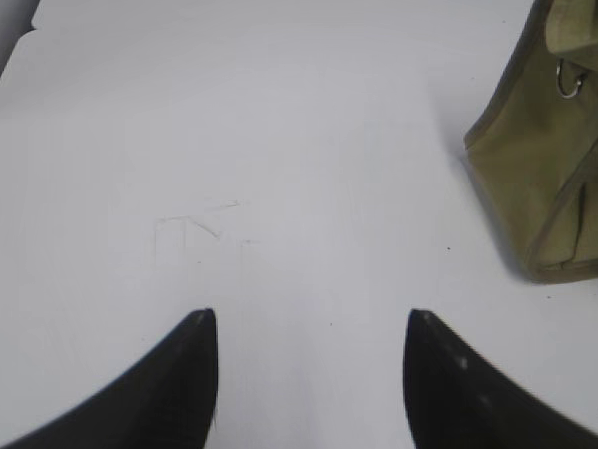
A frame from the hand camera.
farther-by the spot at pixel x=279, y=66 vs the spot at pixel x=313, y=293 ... 18 centimeters
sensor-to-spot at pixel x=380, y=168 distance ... 43 centimeters
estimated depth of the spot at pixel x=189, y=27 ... 59 centimeters
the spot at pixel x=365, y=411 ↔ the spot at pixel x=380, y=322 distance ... 6 centimeters
